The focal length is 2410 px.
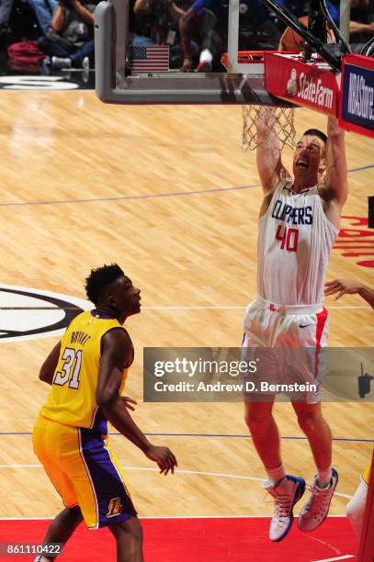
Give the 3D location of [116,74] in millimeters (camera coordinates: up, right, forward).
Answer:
(978, -335, 11449)

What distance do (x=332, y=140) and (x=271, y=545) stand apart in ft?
9.05

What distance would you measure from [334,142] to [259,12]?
24.5 feet

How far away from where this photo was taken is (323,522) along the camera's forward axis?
46.2 ft

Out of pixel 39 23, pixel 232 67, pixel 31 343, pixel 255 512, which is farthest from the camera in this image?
pixel 39 23

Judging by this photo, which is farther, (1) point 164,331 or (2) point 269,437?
(1) point 164,331

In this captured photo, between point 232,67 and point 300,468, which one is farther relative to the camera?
point 300,468

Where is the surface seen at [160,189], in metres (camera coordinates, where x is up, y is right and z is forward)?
(0.97, -0.28, 25.69)

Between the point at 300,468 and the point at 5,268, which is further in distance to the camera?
the point at 5,268

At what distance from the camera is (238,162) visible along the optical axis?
27491mm

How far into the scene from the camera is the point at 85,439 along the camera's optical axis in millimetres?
11483

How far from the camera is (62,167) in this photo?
88.2 ft

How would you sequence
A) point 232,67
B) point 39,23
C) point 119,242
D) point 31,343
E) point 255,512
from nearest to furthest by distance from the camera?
point 232,67 → point 255,512 → point 31,343 → point 119,242 → point 39,23

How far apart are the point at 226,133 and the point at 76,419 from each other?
722 inches

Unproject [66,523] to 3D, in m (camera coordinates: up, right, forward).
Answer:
(-1.19, -0.59, 11.85)

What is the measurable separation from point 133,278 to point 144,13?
4725 millimetres

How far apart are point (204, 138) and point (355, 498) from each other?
692 inches

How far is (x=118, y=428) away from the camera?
36.2ft

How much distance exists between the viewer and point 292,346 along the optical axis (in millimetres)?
12432

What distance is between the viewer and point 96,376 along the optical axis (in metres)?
11.4

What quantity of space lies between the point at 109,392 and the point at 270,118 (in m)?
2.29

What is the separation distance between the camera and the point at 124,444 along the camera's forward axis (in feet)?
52.2

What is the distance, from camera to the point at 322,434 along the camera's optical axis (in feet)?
40.3
